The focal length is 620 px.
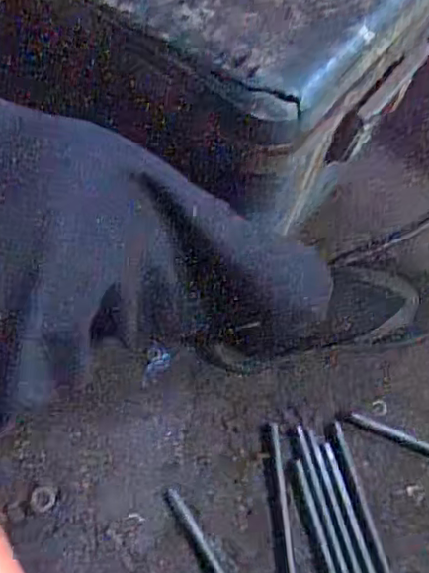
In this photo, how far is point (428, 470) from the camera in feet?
2.214

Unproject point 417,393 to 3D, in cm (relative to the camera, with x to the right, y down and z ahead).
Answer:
(22.2, 11.7, 68.9)

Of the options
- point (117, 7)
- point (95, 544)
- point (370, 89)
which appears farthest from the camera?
point (95, 544)

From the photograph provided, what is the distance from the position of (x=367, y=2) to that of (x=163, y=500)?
1.620ft

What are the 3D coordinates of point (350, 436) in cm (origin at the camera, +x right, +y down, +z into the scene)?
(14.6, 16.2, 67.6)

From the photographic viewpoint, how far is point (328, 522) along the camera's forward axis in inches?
26.02

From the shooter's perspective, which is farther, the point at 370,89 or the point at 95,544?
the point at 95,544

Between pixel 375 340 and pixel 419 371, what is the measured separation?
63mm

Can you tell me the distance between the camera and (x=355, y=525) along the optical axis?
25.98 inches

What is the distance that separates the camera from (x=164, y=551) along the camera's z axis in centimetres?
63.5

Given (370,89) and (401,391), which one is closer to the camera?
(370,89)

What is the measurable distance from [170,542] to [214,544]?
46mm

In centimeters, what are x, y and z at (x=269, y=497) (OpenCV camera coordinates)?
(5.8, 22.4, 66.2)

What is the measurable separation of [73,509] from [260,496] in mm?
196

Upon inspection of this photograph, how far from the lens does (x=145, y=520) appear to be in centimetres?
63.6

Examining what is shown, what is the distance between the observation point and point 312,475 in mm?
669

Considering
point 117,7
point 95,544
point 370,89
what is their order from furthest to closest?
point 95,544 → point 370,89 → point 117,7

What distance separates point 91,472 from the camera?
63.7 centimetres

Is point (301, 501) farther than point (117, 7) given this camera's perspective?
Yes

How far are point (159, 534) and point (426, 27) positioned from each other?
53.2cm

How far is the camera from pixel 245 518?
2.140 ft

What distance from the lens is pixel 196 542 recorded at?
2.086ft

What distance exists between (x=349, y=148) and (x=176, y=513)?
399mm
